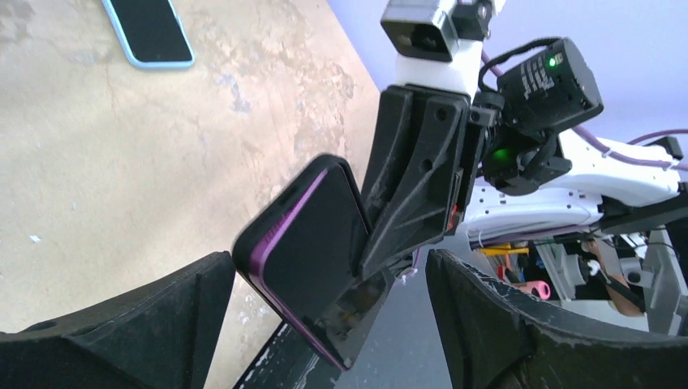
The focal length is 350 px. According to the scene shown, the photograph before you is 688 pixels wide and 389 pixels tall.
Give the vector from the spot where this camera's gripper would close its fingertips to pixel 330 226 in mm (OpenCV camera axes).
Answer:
(-2, -10, 30)

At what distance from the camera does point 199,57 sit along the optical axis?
442mm

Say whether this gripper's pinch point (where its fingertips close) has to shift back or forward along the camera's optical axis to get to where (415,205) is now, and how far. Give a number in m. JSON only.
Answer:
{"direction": "forward", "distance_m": 0.085}

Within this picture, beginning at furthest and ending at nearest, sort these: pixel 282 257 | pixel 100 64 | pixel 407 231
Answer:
1. pixel 100 64
2. pixel 407 231
3. pixel 282 257

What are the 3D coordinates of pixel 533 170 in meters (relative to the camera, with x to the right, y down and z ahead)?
(0.169, -0.025, 0.318)

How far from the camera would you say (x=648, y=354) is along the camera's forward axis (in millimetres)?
44

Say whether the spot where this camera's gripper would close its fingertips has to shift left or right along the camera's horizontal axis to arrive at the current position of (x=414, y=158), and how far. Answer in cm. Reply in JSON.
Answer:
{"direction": "right", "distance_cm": 5.0}

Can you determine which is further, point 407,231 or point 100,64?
point 100,64

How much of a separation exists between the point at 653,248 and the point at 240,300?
2.856 feet

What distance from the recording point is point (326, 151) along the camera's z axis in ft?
1.897

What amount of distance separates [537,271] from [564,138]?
3.584 feet

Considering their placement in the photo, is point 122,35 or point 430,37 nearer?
point 430,37

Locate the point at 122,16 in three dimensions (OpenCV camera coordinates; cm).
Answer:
(-24.5, -19.6, 37.3)

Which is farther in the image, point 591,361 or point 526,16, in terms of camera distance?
point 526,16

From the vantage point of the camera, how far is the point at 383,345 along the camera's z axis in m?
0.548

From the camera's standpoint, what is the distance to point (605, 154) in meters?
0.369

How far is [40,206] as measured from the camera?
289 millimetres

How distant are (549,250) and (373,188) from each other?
1.358 meters

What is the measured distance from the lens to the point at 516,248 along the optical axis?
0.885m

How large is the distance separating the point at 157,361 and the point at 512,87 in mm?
279

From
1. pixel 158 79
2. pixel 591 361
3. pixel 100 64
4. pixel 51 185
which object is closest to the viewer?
pixel 591 361

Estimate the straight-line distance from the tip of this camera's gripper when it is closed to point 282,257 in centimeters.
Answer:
2.2

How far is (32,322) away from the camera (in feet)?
0.881

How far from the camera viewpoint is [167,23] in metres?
0.410

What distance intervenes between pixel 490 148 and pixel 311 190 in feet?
0.736

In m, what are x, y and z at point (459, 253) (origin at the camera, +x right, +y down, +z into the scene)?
(0.257, 0.129, 0.810)

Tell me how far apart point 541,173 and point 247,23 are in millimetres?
452
